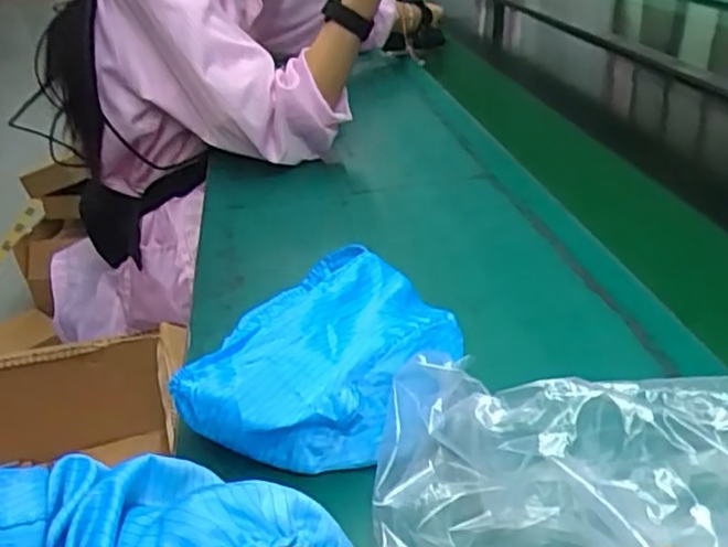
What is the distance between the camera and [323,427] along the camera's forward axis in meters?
0.440

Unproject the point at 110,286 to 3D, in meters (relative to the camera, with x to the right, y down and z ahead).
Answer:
(-0.415, 0.021, 1.160)

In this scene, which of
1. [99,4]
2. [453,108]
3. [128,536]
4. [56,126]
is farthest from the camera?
[56,126]

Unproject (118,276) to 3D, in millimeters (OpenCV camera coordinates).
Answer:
(-395, 4, 1137)

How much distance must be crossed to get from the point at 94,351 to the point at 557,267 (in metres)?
0.517

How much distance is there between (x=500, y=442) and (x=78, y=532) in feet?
0.637

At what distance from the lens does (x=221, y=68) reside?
2.887 ft

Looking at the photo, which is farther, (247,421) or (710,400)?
(247,421)

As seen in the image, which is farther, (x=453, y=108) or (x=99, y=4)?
(x=453, y=108)

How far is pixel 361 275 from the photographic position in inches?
21.27

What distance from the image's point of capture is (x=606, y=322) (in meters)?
0.584

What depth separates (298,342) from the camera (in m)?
0.469

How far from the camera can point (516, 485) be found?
13.99 inches

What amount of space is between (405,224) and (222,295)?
0.261 metres

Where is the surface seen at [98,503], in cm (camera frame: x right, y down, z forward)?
(-11.8, 10.2, 31.4)

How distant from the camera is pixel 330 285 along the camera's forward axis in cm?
52.7

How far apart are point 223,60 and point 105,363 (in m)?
0.395

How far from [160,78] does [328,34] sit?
0.723 feet

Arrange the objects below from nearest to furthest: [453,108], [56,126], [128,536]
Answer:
[128,536]
[453,108]
[56,126]

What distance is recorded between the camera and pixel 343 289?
524mm

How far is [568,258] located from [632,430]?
36.8 cm

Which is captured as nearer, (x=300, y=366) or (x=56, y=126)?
(x=300, y=366)

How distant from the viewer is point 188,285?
1.067 metres
